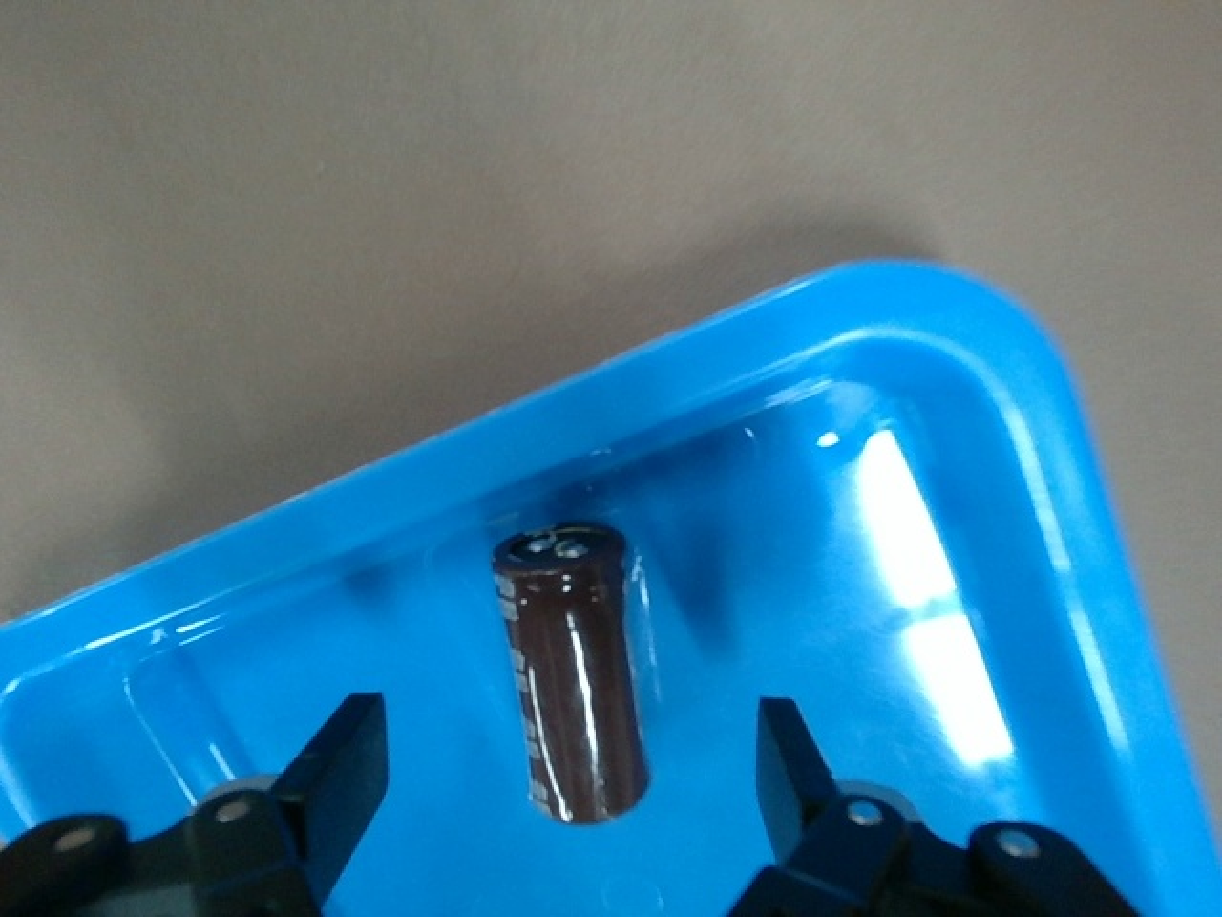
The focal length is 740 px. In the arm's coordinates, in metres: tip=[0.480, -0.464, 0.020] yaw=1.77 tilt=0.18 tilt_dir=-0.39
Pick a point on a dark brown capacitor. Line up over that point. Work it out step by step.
Dark brown capacitor: pixel (573, 669)
Spot straight below the gripper: (570, 746)
Gap right in the picture ≈ 0.003 m
Gap up in the picture ≈ 0.024 m
Picture right, in the arm's axes = (cos(yaw), sin(yaw)) = (cos(1.77), sin(1.77)) = (-0.198, 0.980)
Picture up, in the arm's axes = (-sin(yaw), cos(yaw)) = (-0.980, -0.198)
Move = gap right * picture right + gap up * picture up = 0.003 * (-0.198, 0.980) + 0.024 * (-0.980, -0.198) = (-0.024, -0.002) m
Goal = tip + move = (0.480, -0.464) + (-0.024, -0.002) = (0.456, -0.466) m
Length of the move = sqrt((-0.024)^2 + (-0.002)^2) = 0.024 m
Already lined up (within 0.02 m)? 0.024 >= 0.02, so no
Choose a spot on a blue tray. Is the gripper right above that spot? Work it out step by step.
Blue tray: pixel (867, 304)
Spot straight below the gripper: (570, 746)
Gap right in the picture ≈ 0.056 m
Gap up in the picture ≈ 0.096 m
Picture right, in the arm's axes = (cos(yaw), sin(yaw)) = (cos(1.77), sin(1.77)) = (-0.198, 0.980)
Picture up, in the arm's axes = (-sin(yaw), cos(yaw)) = (-0.980, -0.198)
Move = gap right * picture right + gap up * picture up = 0.056 * (-0.198, 0.980) + 0.096 * (-0.980, -0.198) = (-0.105, 0.036) m
Goal = tip + move = (0.480, -0.464) + (-0.105, 0.036) = (0.375, -0.428) m
Length of the move = sqrt((-0.105)^2 + 0.036^2) = 0.111 m
Lined up (within 0.02 m)? 0.111 >= 0.02, so no
